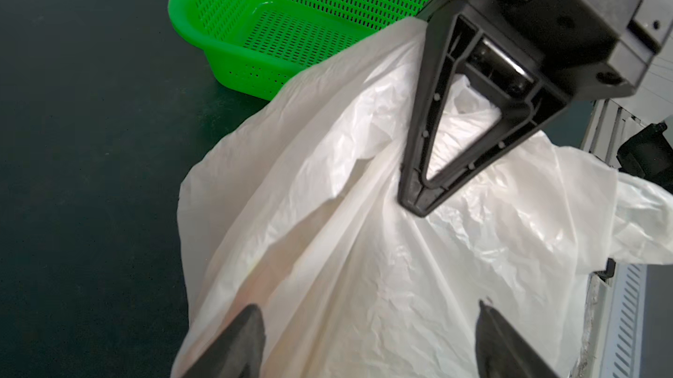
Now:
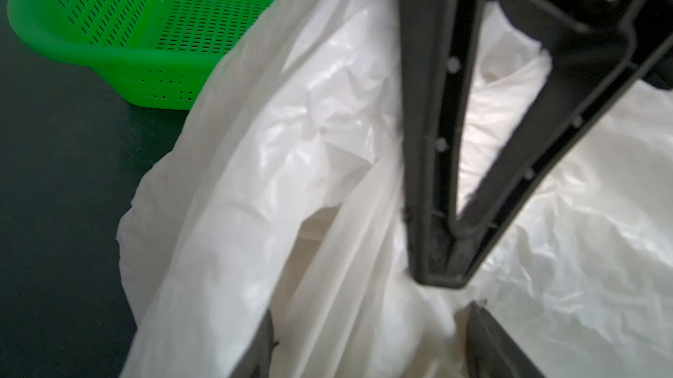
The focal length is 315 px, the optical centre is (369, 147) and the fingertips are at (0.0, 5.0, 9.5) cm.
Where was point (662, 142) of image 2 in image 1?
[545, 169]
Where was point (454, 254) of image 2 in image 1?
[422, 195]
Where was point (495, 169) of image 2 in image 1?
[455, 160]
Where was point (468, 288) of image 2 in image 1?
[423, 217]
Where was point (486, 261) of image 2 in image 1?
[439, 208]
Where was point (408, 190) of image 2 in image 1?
[405, 154]
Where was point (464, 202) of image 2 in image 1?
[435, 173]
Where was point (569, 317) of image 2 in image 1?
[488, 265]
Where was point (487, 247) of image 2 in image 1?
[441, 198]
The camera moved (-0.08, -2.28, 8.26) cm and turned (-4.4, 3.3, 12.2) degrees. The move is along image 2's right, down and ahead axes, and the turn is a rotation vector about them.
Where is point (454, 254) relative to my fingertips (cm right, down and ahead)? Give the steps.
In image 1: (422, 195)
Lens distortion: small
With the camera's turn undone = (422, 195) rotated by (4.4, -3.3, -12.2) degrees = (410, 160)
Parallax in y = 160 - 254 = -94 px
Pixels from centre = 160 - 147 = 13 px
Depth = (focal length * move down - pixels from centre * move ahead) / parallax = (315 * (-2.28) - 13 * 8.26) / (-94) = (-718.2 - 107.38) / (-94) = -825.58 / (-94) = 8.8 cm
Right of the camera ~ 2.4 cm
Down from the camera ~ 2.8 cm
Offset = (right, down, depth) - fingertips = (2.4, 2.8, 8.8) - (0.0, 5.0, 9.5) = (2.4, -2.2, -0.7) cm
Would closing now pinch that exact spot? no
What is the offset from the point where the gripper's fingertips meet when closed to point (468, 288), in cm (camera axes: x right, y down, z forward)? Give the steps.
In image 1: (423, 217)
Lens distortion: small
With the camera's turn undone = (423, 217) rotated by (4.4, -3.3, -12.2) degrees = (415, 181)
Parallax in y = 181 - 288 = -107 px
Pixels from centre = 181 - 147 = 34 px
Depth = (focal length * move down - pixels from centre * move ahead) / parallax = (315 * (-2.28) - 34 * 8.26) / (-107) = (-718.2 - 280.84) / (-107) = -999.04 / (-107) = 9.3 cm
Right of the camera ~ 2.9 cm
Down from the camera ~ 3.9 cm
Offset = (right, down, depth) - fingertips = (2.9, 3.9, 9.3) - (0.0, 5.0, 9.5) = (2.9, -1.1, -0.2) cm
Would closing now pinch that exact spot? maybe
